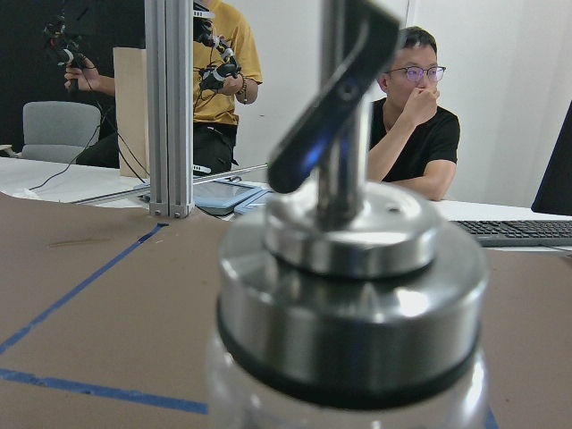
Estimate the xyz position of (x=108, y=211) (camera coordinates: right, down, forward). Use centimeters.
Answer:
(-30.1, -0.3, 69.8)

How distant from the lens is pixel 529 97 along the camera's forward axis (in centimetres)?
227.4

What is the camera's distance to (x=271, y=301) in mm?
156

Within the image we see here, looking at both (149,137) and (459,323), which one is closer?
(459,323)

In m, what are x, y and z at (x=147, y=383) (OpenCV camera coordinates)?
(-0.108, 0.133, 0.321)

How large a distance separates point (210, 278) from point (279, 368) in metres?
0.348

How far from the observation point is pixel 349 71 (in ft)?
0.462

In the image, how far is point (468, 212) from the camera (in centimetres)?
117.9

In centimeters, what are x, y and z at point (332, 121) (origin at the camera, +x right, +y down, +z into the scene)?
(1.6, -3.2, 14.4)

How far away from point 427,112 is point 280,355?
1.206 m

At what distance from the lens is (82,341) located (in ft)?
1.195

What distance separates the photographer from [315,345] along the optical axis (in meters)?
0.150

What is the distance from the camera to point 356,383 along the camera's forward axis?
152 mm

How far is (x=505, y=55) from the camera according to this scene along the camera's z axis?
224.1cm

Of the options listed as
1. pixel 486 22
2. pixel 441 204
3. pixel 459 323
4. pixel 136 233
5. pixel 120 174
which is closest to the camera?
pixel 459 323

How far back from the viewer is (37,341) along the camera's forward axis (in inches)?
14.17

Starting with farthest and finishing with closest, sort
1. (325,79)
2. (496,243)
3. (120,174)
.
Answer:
(120,174) > (496,243) > (325,79)

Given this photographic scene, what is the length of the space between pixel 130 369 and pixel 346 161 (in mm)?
272

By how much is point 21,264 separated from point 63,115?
7.205 feet

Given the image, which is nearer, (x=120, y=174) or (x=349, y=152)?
(x=349, y=152)

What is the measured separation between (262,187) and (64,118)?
5.613ft

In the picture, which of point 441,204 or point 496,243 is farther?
point 441,204

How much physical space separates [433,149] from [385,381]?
51.71 inches
